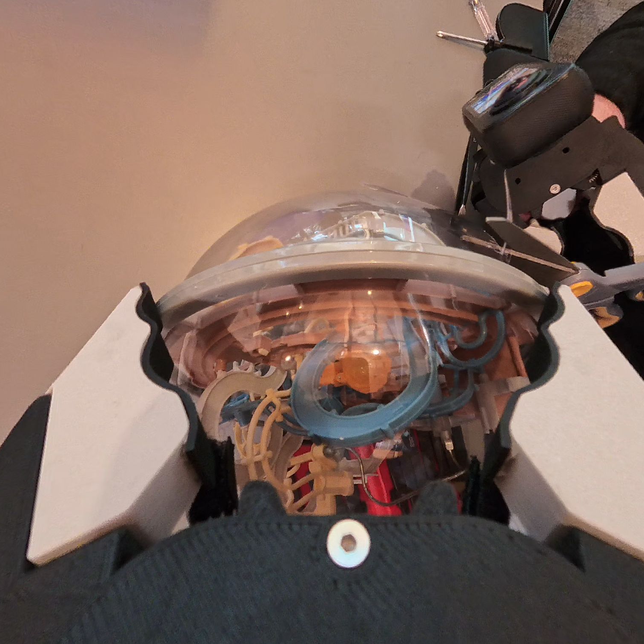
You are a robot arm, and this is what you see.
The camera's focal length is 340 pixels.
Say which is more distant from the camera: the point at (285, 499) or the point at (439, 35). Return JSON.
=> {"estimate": "point at (439, 35)"}
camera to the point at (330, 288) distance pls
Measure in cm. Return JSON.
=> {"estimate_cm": 11.9}
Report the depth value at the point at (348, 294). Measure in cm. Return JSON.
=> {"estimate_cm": 12.0}
